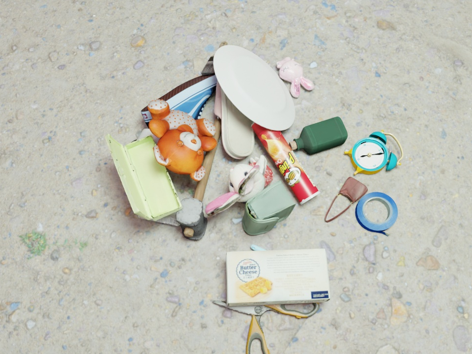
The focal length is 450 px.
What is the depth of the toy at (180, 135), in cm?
95.5
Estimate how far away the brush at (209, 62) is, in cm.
112.4
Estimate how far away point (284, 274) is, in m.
0.902
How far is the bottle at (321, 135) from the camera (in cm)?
105.8
